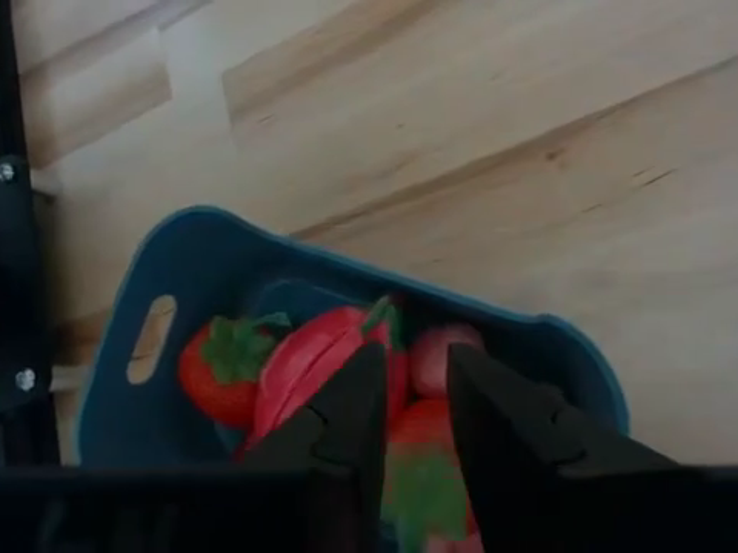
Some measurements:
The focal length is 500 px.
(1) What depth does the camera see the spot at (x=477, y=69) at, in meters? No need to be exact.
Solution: 0.20 m
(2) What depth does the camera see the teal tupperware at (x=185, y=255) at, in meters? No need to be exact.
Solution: 0.18 m
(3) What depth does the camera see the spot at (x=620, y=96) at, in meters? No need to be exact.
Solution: 0.18 m
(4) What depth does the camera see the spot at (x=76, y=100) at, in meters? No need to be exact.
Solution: 0.27 m
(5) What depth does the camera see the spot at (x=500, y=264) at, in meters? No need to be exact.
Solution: 0.18 m
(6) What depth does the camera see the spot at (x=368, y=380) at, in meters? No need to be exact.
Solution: 0.08 m
